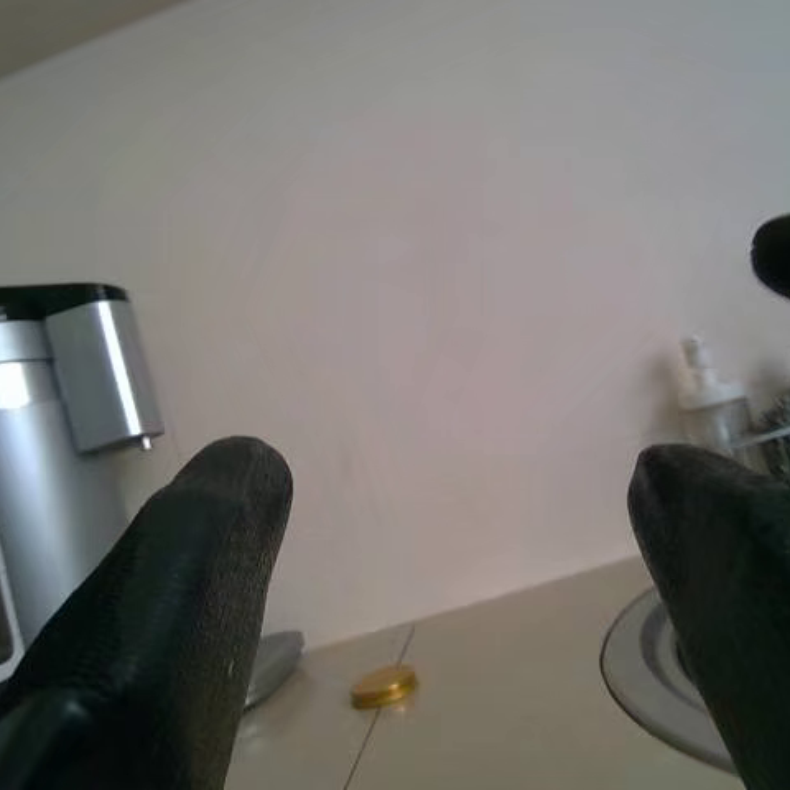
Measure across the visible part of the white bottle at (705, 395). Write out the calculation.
Physical size ≈ 5.5 cm
Edge pixels: (682, 395), (744, 395)
Size in pixels = 744 − 682 = 62 px
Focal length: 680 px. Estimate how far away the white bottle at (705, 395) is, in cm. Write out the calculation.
Depth = focal length × physical size / size in pixels = 680 × 5.5 / 62 = 60.3 cm
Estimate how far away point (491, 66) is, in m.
0.800
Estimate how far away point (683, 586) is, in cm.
8.7
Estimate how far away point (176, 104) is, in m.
0.812
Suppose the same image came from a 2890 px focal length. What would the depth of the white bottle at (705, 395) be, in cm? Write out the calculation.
Depth = focal length × physical size / size in pixels = 2890 × 5.5 / 62 = 256.4 cm
